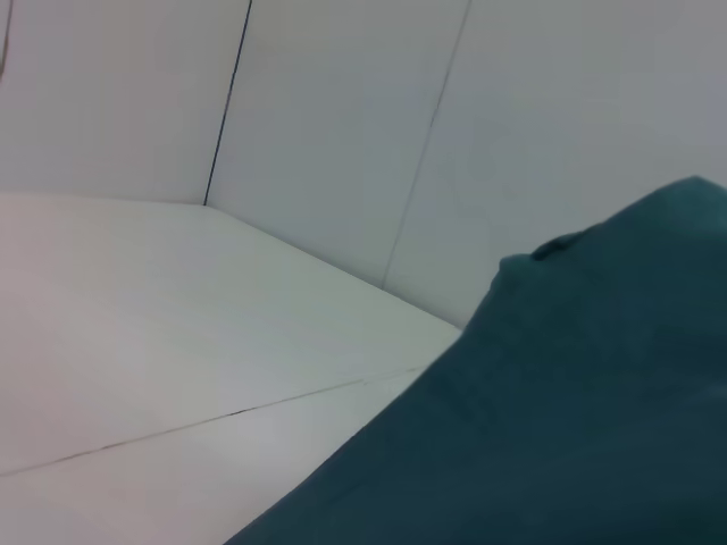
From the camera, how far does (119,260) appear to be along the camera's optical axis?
79.7 cm

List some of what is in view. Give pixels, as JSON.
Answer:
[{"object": "fabric", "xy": [568, 420]}]

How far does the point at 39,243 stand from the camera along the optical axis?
0.775 m

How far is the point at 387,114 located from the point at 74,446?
0.682 metres

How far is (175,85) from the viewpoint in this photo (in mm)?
1074

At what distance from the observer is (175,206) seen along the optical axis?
113.9 cm

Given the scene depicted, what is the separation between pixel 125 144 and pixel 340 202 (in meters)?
0.335

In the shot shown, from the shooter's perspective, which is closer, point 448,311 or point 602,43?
point 602,43

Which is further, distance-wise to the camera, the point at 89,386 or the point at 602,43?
the point at 602,43

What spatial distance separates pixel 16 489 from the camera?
1.242 ft

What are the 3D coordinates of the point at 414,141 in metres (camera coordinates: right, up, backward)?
(0.080, 0.189, -0.961)

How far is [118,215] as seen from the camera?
3.235 ft

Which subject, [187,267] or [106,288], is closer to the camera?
[106,288]

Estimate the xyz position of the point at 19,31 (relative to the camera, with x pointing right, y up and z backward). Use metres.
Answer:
(-0.423, 0.310, -0.879)

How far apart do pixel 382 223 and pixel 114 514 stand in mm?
677

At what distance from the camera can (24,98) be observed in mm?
914

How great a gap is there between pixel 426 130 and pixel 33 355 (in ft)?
1.974

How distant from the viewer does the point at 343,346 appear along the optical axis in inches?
28.99
